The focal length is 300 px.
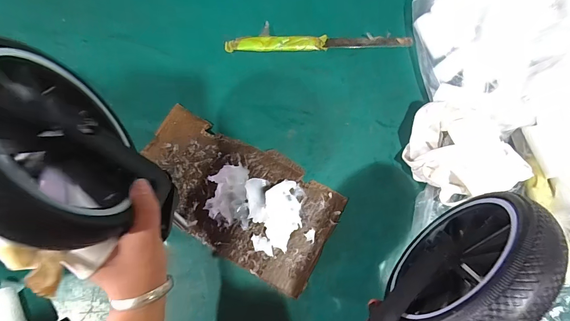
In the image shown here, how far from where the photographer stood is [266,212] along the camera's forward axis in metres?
0.418

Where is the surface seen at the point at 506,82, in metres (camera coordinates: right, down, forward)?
(0.327, -0.115, 0.449)

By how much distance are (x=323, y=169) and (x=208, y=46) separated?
0.892ft

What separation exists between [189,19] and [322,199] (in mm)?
371

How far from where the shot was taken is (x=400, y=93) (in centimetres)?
48.1

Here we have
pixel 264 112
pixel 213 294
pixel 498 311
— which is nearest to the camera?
pixel 498 311

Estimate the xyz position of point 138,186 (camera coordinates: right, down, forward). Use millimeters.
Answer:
(-133, 23, 277)

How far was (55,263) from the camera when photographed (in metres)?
0.245

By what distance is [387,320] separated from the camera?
0.271 meters

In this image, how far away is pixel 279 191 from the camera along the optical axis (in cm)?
43.2

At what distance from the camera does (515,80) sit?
445 mm

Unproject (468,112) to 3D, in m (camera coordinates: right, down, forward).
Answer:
(0.247, -0.065, 0.409)

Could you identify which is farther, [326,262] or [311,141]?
[311,141]

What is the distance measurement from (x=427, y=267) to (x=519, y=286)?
0.085 m

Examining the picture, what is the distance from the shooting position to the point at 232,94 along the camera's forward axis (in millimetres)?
474

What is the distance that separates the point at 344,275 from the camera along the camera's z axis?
16.41 inches

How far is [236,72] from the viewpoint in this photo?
0.482m

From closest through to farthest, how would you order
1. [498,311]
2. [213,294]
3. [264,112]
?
[498,311] < [213,294] < [264,112]

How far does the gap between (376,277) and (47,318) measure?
17.77 inches

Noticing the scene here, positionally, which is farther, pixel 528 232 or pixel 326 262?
pixel 326 262

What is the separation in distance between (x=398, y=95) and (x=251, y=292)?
367 millimetres

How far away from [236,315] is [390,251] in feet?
0.750
